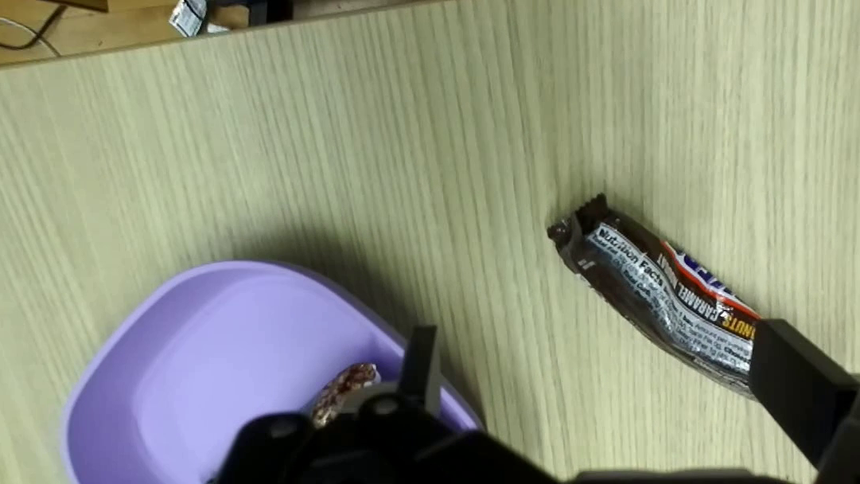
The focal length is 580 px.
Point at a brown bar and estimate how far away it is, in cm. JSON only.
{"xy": [648, 294], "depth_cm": 22.4}
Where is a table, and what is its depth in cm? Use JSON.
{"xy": [490, 160], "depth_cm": 23.9}
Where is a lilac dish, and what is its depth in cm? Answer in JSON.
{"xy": [243, 349], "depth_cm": 28.0}
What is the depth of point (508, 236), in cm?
24.9
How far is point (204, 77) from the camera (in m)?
0.24
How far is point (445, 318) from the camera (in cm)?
26.4
